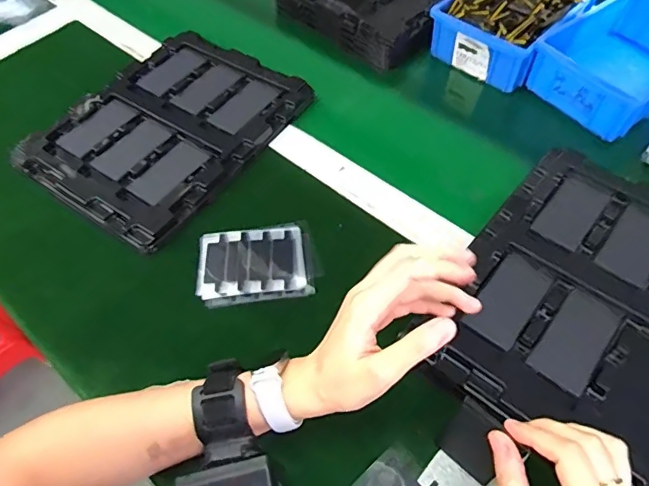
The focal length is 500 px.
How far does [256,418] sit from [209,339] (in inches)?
4.30

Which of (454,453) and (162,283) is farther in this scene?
(162,283)

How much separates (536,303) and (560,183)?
0.14 metres

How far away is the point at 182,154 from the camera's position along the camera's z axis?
21.53 inches

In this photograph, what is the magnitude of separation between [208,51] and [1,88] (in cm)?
27.3

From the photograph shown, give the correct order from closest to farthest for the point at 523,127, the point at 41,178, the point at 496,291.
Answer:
the point at 496,291 < the point at 41,178 < the point at 523,127

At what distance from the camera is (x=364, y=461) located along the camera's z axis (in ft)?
1.26

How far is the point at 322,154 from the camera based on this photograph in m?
0.55

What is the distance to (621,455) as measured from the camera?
28.7 cm

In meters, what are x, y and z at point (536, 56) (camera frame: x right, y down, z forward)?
(0.240, -0.210, 0.567)

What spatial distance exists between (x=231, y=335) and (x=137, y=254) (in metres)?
0.13

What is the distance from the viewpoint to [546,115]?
0.60m

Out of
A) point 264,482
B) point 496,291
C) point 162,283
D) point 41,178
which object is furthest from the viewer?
point 41,178

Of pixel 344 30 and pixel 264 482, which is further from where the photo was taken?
pixel 344 30

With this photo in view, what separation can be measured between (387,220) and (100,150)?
327mm

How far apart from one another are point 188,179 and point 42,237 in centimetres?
15.9

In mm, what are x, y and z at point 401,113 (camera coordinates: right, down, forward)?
(102, -173, 671)

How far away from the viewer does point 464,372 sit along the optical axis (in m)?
0.39

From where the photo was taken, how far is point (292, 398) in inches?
13.46

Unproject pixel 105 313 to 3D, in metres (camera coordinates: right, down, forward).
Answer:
(-0.201, 0.065, 0.460)

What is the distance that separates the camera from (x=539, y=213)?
0.47 metres

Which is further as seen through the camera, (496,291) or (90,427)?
(496,291)

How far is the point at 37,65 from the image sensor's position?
67.3 cm
